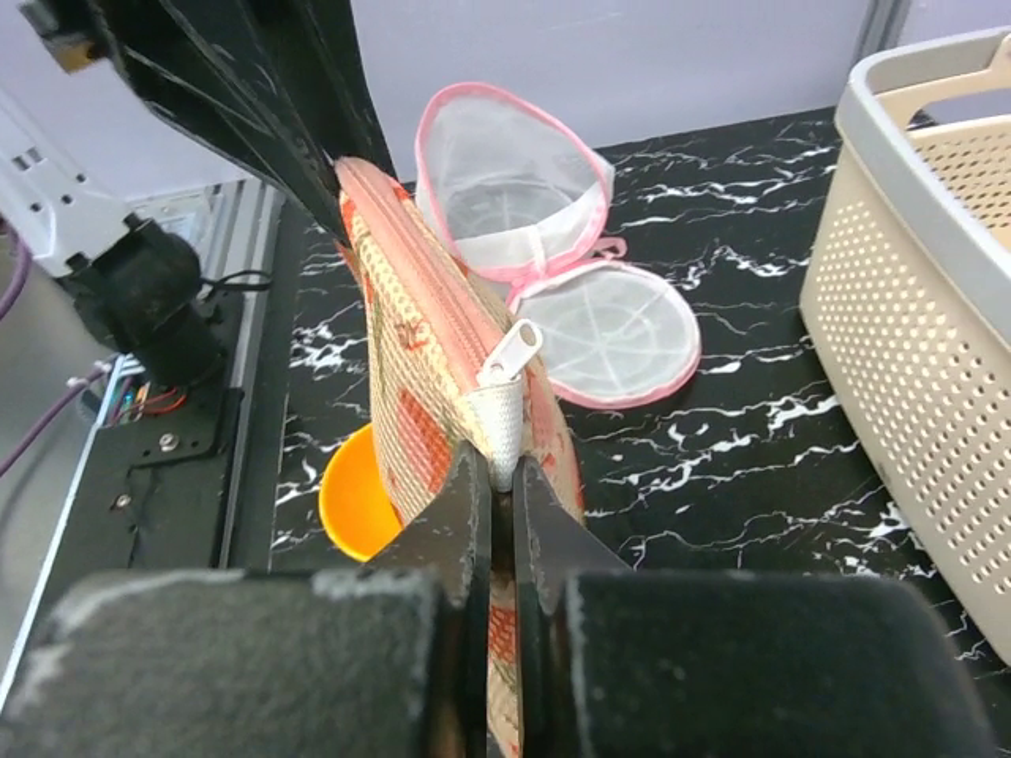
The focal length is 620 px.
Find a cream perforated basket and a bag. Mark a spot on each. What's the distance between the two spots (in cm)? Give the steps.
Cream perforated basket: at (907, 285), depth ~ 34.4 cm
Bag: at (514, 190), depth ~ 62.9 cm
Gap in the image plane ~ 26.2 cm
Depth gap = 62.9 - 34.4 = 28.5 cm
Straight-line distance = sqrt(gap in the image plane**2 + depth gap**2) = sqrt(26.2**2 + 28.5**2) = 38.7 cm
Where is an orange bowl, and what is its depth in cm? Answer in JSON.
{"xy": [359, 520], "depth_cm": 40.6}
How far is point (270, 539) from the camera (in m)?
0.445
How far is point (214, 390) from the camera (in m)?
0.525
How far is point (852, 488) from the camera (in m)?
0.419
